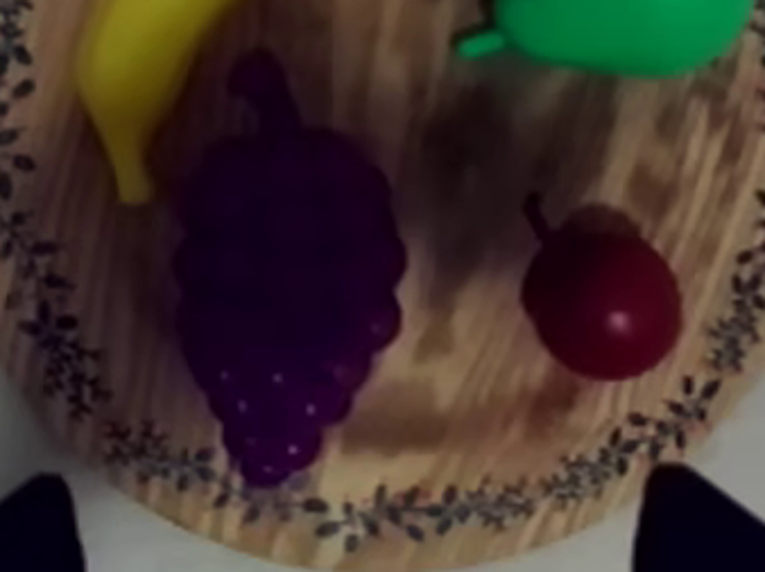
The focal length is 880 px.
**With respect to the grapes, is the small red fruit at pixel (600, 301) on the right or the left as seen in the photo?
Options: left | right**
right

**The board at pixel (16, 215) doesn't move. Which way, right or left, does the grapes need to travel in the image to reach it?
Options: right | left**
left

**In the image, should the small red fruit at pixel (600, 301) move up or down to reach the board at pixel (16, 215)?
Options: up | down**
up

